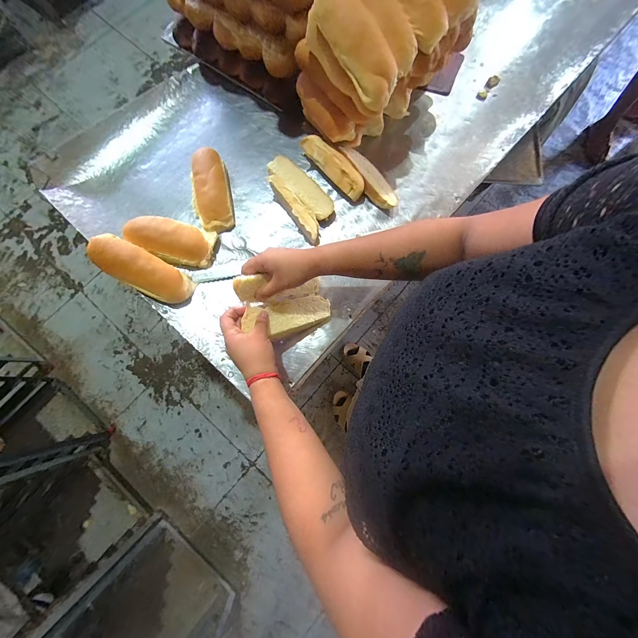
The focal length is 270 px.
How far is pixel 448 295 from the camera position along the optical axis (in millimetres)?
218

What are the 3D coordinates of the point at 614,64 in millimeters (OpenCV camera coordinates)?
(1850, -1594, 1684)

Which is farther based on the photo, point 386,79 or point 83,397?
point 83,397

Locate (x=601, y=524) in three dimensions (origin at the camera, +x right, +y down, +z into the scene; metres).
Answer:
(0.110, 0.080, 0.105)

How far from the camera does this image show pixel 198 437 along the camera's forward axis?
1.207 metres

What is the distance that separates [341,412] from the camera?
1203 millimetres

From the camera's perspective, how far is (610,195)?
0.185 meters

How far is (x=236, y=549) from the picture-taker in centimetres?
111.8

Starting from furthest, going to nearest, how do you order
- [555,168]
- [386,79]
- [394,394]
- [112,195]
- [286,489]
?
[555,168]
[112,195]
[386,79]
[286,489]
[394,394]

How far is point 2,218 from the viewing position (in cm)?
139.5

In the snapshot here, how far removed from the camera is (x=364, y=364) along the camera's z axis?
1207mm

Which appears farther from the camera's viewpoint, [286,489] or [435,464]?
[286,489]

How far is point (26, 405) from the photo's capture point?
44.61 inches

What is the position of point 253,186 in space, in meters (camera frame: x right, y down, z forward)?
(-0.126, -0.253, 0.515)

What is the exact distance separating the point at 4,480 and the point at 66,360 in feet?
1.912

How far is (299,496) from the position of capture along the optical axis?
0.265 metres

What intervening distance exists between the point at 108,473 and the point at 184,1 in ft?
4.769

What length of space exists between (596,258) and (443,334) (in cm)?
9.2

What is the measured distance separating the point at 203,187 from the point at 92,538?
1.475 metres

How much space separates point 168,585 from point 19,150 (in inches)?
88.25

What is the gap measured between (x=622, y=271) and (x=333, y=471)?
280 millimetres

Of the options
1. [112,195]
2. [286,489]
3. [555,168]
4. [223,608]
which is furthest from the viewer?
[555,168]
